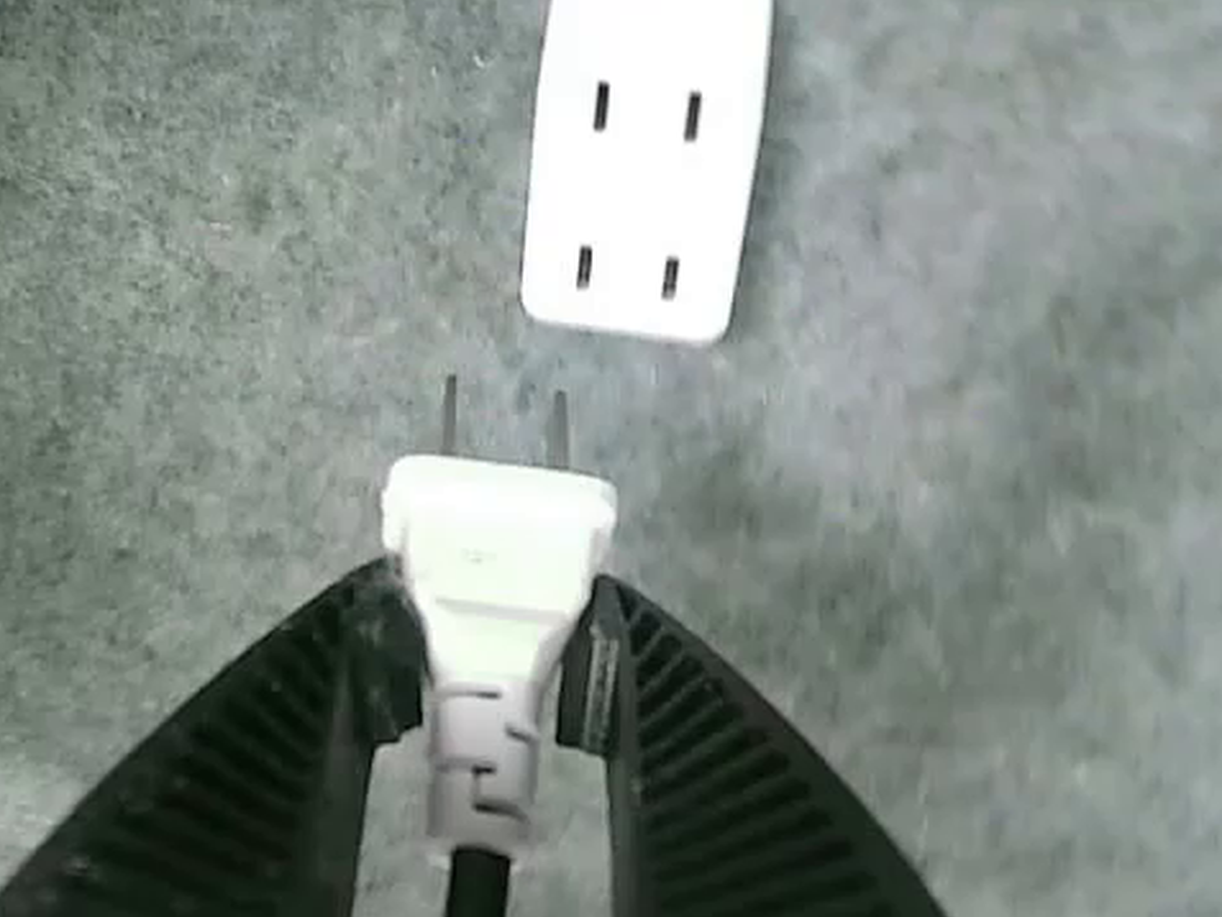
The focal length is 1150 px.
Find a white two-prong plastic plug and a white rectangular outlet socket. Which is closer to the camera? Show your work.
White two-prong plastic plug: pixel (500, 528), depth ≈ 11.9 cm
White rectangular outlet socket: pixel (646, 144), depth ≈ 15.3 cm
Depths: 11.9 < 15.3
Closer to the camera: white two-prong plastic plug
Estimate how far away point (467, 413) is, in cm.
19.6
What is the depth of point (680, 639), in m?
0.118
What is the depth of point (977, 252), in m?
0.172
